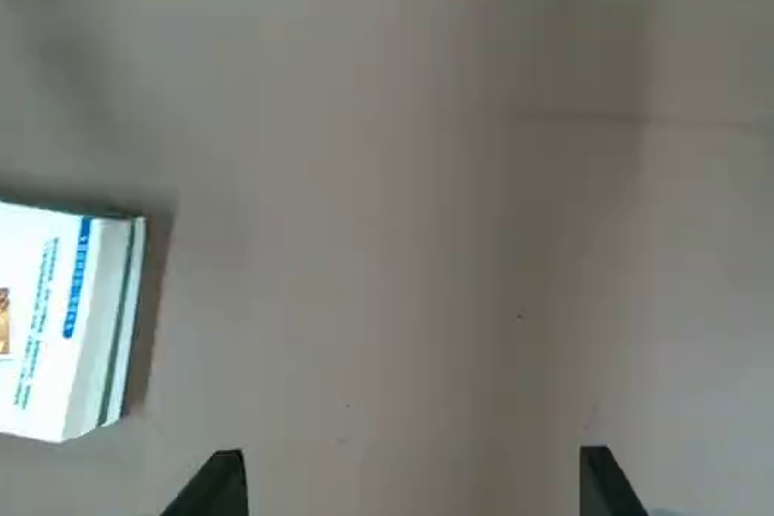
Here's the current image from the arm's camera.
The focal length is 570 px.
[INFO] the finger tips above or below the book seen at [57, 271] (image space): below
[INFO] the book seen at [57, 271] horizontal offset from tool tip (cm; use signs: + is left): 28.4
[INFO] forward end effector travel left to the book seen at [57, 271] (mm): 266
